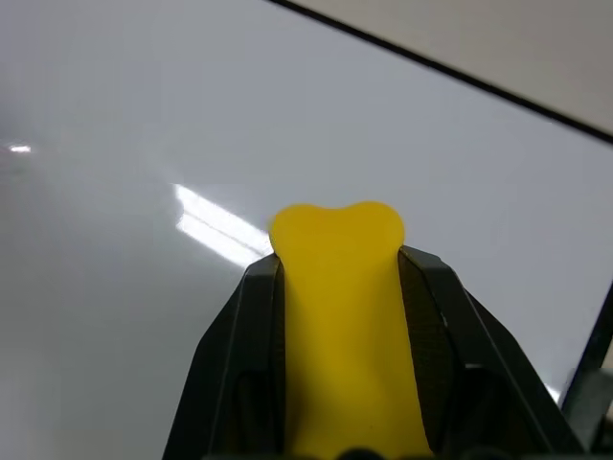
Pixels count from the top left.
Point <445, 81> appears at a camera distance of 13.9 cm.
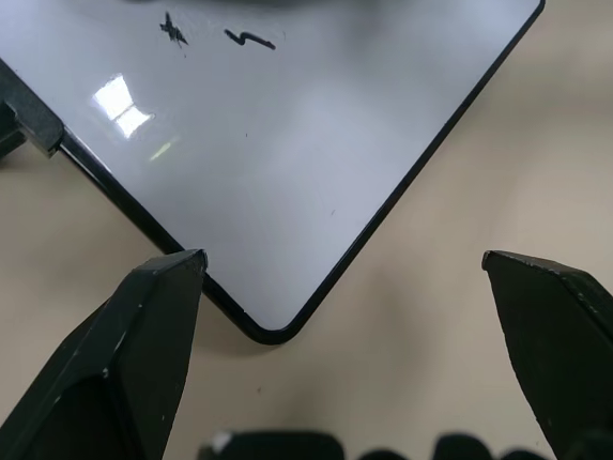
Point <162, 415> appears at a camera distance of 7.4 cm.
